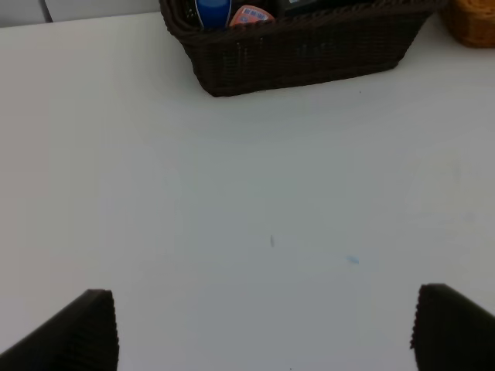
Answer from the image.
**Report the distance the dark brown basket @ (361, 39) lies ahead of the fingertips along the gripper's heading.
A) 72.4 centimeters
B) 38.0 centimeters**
B) 38.0 centimeters

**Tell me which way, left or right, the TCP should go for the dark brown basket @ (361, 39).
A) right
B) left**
A) right

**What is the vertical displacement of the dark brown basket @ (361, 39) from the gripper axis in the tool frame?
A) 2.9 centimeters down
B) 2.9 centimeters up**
B) 2.9 centimeters up

